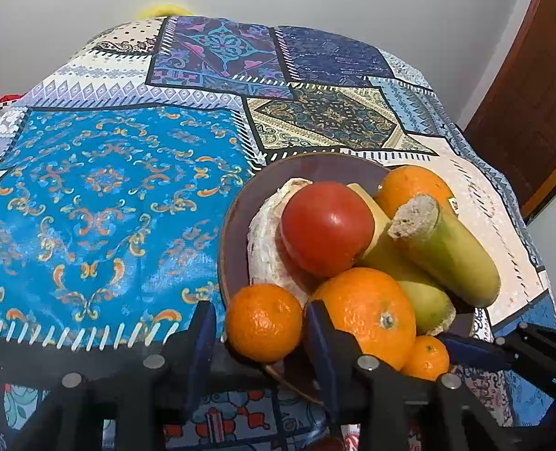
Input: For my depth test, please say which of the spot at pixel (137, 269) and the spot at pixel (78, 143) is the farther object.
Output: The spot at pixel (78, 143) is further away.
Input: Which is farther out, the spot at pixel (430, 93) or the spot at pixel (151, 175)?
Output: The spot at pixel (430, 93), I'd say.
Input: Need depth of the spot at pixel (213, 329) from the camera.
Output: The spot at pixel (213, 329) sits about 10.7 cm away.
Input: How far is the spot at pixel (466, 159) from where the picture was taken?
Output: It's roughly 37.3 cm from the lens.
Input: how far apart the spot at pixel (137, 269) and the spot at pixel (430, 93)
Output: I get 59.5 cm.
Input: Give the depth of the spot at pixel (176, 70) relative to the camera.
Output: 31.5 cm from the camera.
